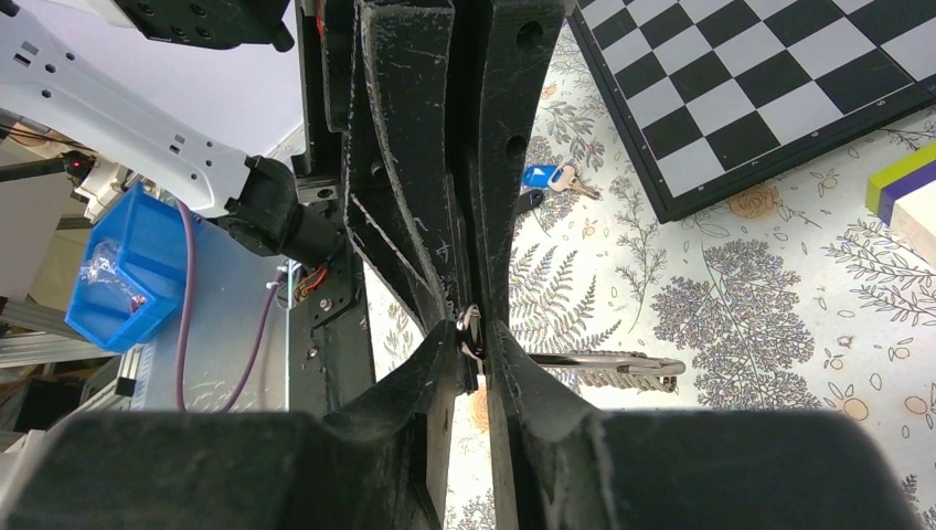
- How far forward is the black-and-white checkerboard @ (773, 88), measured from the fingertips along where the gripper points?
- 219 mm.
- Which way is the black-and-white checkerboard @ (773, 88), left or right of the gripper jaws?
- Right.
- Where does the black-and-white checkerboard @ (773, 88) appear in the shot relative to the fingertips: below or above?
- Above.
